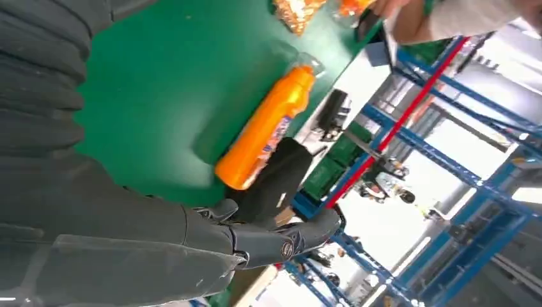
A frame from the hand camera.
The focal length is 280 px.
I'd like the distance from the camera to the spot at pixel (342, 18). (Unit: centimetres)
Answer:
Around 55.7 cm.
